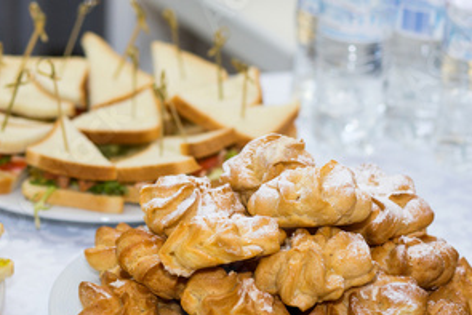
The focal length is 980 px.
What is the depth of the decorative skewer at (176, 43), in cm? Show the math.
Endpoints: (164, 8), (184, 76)
Physical size ≈ 25.8 cm
Size in pixels = √((184 − 164)² + (76 − 8)²) = 71 px
Distance = focal length × physical size ÷ size in pixels = 980 × 25.8 ÷ 71 = 356.1 cm
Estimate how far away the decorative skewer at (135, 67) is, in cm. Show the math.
Endpoints: (131, 47), (136, 114)
Physical size ≈ 21.5 cm
Size in pixels = √((136 − 131)² + (114 − 47)²) = 67 px
Distance = focal length × physical size ÷ size in pixels = 980 × 21.5 ÷ 67 = 314.5 cm
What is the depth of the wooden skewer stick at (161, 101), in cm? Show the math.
Endpoints: (160, 71), (160, 139)
Physical size ≈ 18.1 cm
Size in pixels = 139 − 71 = 68 px
Distance = focal length × physical size ÷ size in pixels = 980 × 18.1 ÷ 68 = 260.9 cm
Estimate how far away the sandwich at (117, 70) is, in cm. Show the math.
Endpoints: (90, 31), (90, 109)
Physical size ≈ 27.3 cm
Size in pixels = 109 − 31 = 78 px
Distance = focal length × physical size ÷ size in pixels = 980 × 27.3 ÷ 78 = 343.0 cm
